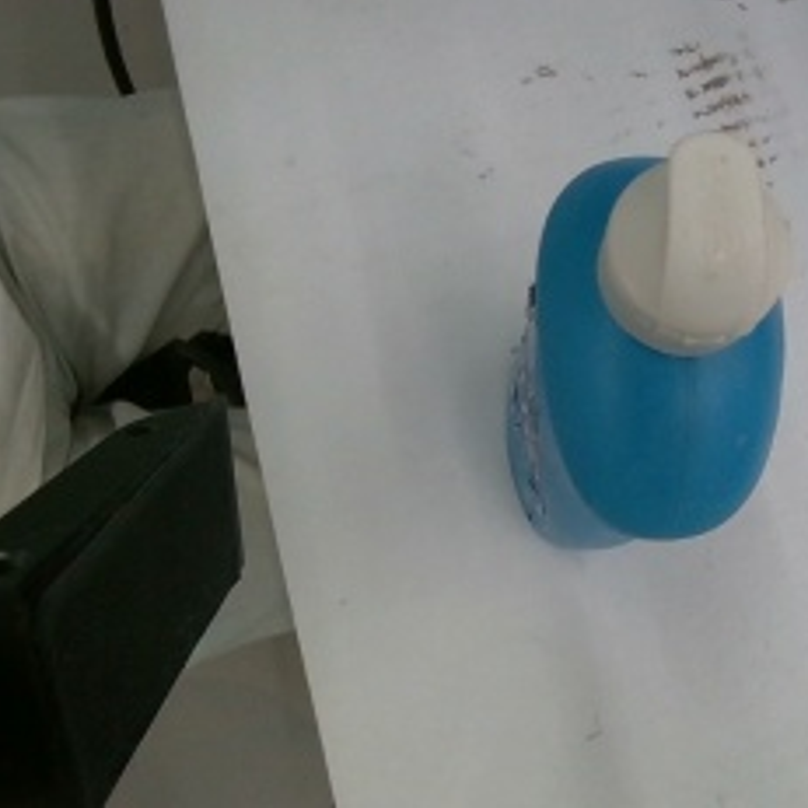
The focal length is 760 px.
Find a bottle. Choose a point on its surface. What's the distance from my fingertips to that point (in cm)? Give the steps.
Where the fingertips would meet: at (569, 431), depth ≈ 11.2 cm
Bottle: at (648, 376), depth ≈ 14.5 cm
Ahead = object depth - fingertip depth = 14.5 - 11.2 = 3.3 cm
Right of the fingertips ≈ 1.8 cm
Down from the fingertips ≈ -0.9 cm
Distance = √(ahead² + right² + down²) = √(3.3² + 1.8² + (-0.9)²) = 3.9 cm
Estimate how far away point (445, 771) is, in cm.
28.8
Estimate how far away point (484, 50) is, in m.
0.355
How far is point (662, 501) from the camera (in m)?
0.158
